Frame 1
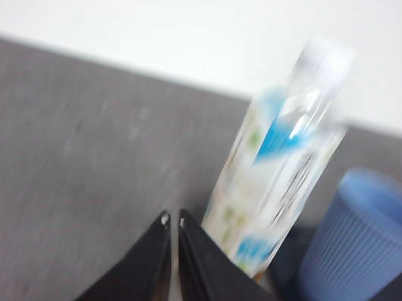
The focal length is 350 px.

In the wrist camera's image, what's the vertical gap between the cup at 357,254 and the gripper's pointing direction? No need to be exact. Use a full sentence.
The up/down move of the end effector in its own frame that lines it up with the cup at 357,254 is 5 inches down.
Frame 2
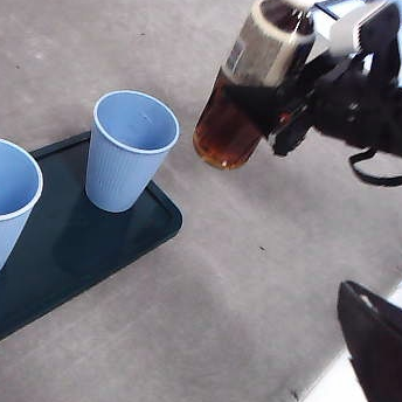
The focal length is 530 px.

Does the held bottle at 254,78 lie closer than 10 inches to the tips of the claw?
Nope
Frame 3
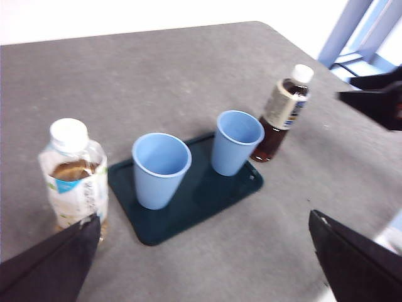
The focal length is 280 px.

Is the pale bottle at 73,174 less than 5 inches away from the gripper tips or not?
Nope
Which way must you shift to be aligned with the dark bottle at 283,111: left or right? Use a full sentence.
In the photo, the dark bottle at 283,111 is found to the right of the gripper.
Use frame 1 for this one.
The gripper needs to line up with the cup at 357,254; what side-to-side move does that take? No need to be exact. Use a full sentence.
The lateral shift required before the jaws line up with the cup at 357,254 is 6 inches right.
